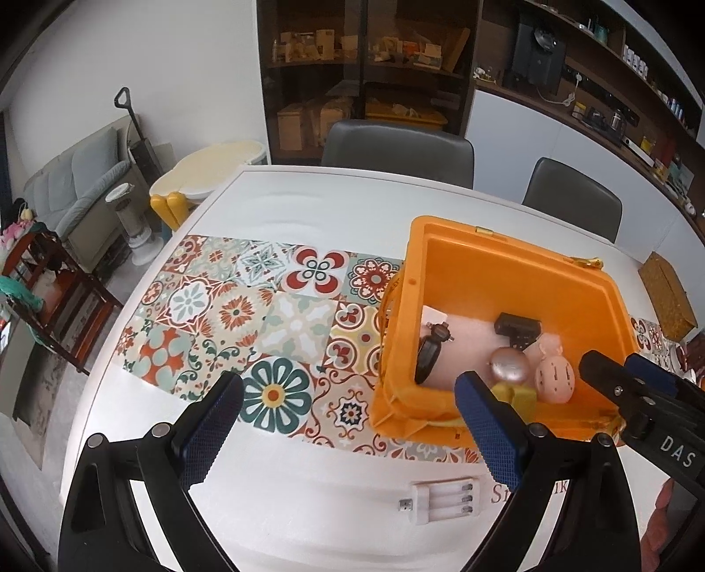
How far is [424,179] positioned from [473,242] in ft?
1.33

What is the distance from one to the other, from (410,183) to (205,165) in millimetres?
1201

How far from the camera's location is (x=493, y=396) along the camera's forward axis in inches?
3.46

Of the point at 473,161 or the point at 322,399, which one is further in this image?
the point at 473,161

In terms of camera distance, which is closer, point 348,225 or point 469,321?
point 469,321

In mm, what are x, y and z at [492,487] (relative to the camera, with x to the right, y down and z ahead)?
(165, 217, 224)

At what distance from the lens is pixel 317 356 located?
1.071ft

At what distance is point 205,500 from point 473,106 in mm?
1219

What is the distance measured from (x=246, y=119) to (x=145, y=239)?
0.99 meters

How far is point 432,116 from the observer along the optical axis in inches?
38.30

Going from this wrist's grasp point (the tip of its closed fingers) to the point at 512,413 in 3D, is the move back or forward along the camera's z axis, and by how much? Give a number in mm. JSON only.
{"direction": "back", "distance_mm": 55}

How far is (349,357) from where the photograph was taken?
326 mm

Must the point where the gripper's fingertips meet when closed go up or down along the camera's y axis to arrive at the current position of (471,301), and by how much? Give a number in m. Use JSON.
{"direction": "up", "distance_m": 0.033}

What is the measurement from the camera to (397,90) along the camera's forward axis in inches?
43.15

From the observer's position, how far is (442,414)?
0.513 ft

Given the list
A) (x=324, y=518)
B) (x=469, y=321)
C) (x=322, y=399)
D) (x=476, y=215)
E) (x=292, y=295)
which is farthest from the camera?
(x=476, y=215)

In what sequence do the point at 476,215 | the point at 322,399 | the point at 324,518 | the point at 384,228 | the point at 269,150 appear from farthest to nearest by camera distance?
the point at 269,150 → the point at 476,215 → the point at 384,228 → the point at 322,399 → the point at 324,518

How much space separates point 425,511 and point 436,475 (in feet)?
0.15

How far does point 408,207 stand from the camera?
0.52 metres

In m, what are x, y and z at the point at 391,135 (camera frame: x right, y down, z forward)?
(0.102, -0.399, 0.566)

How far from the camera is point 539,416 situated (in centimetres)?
15.4

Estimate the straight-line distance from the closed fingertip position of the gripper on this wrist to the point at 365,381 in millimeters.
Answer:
190

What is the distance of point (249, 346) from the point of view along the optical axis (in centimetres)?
33.1

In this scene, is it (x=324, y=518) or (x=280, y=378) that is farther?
(x=280, y=378)

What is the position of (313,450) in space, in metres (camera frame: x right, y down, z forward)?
(-0.039, 0.163, 0.258)

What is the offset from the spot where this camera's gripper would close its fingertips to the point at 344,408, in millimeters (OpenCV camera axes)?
(-5, 88, 158)

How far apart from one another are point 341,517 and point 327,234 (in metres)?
0.42
